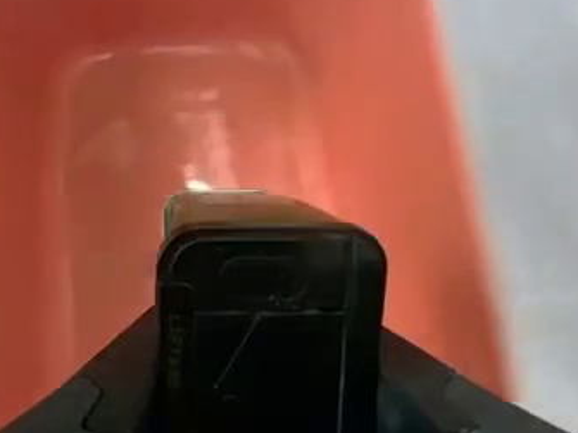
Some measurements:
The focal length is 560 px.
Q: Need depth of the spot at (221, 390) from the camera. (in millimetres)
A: I'd estimate 75 millimetres.
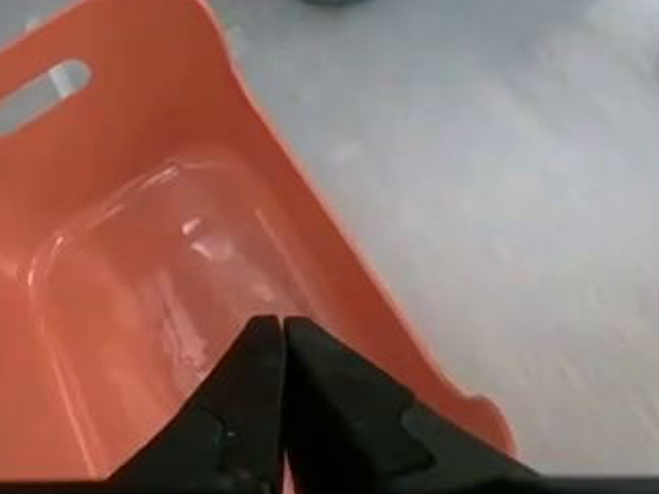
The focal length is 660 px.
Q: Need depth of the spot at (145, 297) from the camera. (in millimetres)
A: I'd estimate 354 millimetres.
